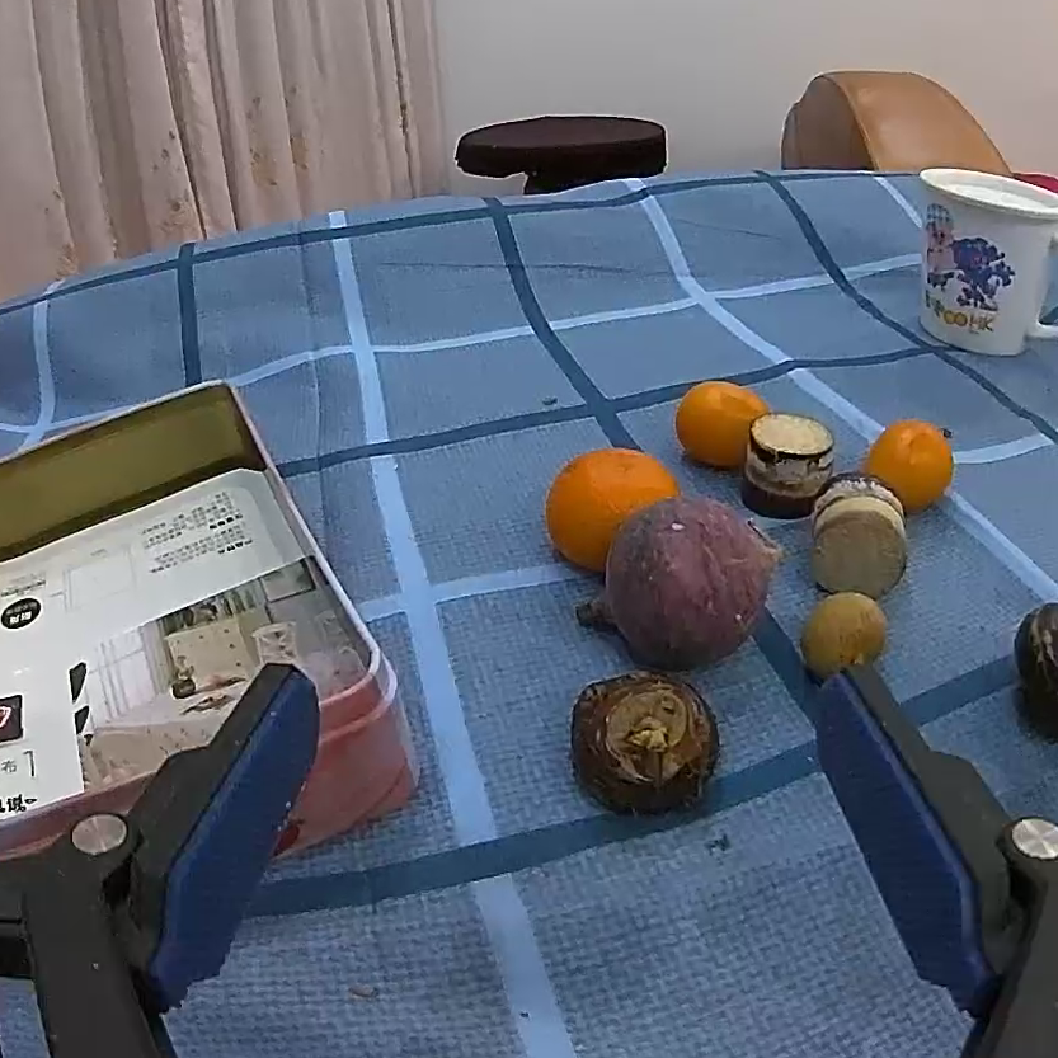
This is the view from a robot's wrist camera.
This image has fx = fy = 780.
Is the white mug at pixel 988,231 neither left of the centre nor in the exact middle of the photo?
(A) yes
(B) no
A
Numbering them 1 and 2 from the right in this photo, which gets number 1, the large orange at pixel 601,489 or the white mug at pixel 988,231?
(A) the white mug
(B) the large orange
A
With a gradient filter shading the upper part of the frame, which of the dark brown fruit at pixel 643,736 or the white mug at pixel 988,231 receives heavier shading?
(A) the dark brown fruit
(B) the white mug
B
